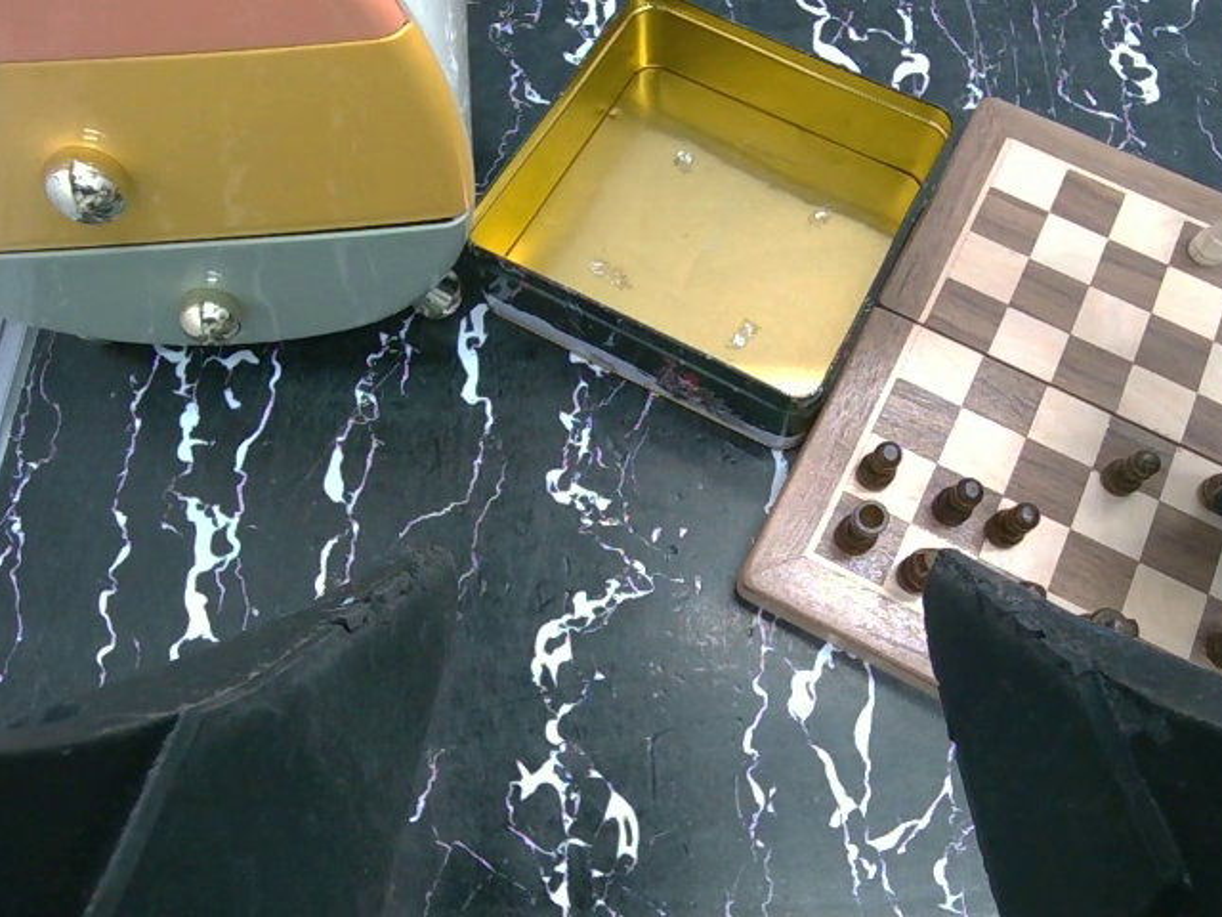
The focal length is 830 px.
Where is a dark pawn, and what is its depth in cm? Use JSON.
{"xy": [1123, 476], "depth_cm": 34.1}
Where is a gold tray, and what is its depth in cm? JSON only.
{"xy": [701, 195], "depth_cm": 41.8}
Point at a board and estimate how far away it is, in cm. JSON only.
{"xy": [1062, 352], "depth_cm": 37.2}
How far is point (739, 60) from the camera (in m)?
0.413
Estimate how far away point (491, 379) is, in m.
0.385
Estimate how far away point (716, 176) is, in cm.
42.3
